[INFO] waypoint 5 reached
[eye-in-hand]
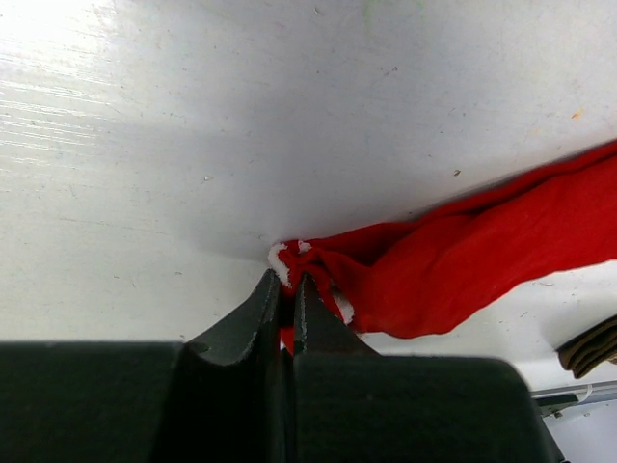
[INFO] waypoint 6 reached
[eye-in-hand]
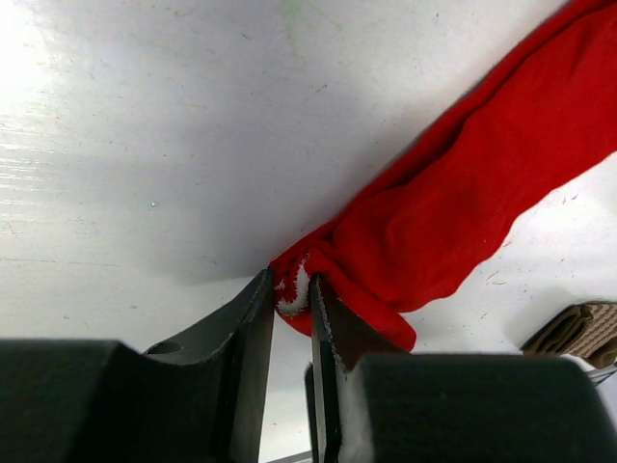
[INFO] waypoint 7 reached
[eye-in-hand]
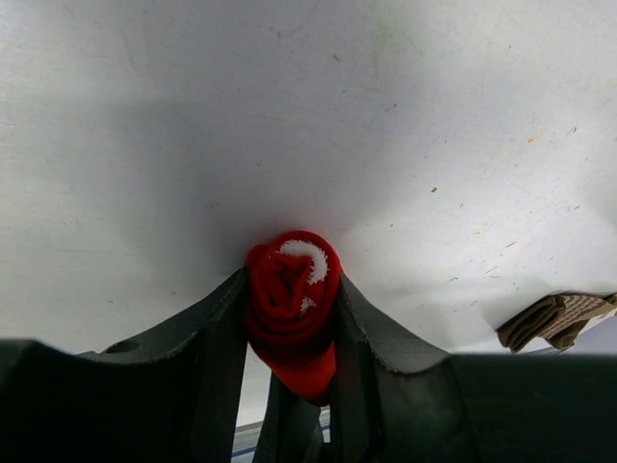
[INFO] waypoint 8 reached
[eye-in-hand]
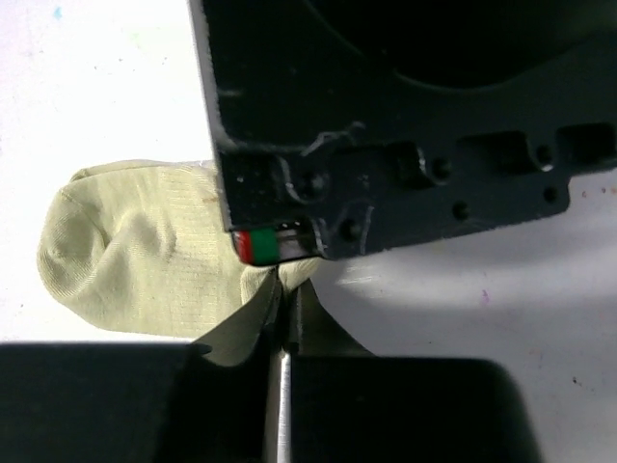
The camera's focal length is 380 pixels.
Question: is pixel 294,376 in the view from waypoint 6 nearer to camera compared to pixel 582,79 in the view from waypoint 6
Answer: No.

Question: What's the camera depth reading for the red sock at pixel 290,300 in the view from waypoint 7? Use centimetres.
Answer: 13.0

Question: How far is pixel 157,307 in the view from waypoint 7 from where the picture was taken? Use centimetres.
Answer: 15.0

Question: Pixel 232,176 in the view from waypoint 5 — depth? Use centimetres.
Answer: 11.7

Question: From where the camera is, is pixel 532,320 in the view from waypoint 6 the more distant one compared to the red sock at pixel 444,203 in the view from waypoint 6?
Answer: Yes.

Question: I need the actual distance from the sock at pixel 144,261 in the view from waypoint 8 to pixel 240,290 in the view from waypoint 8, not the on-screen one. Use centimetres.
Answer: 4.7

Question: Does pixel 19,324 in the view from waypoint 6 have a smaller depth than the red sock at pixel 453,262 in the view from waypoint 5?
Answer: Yes.

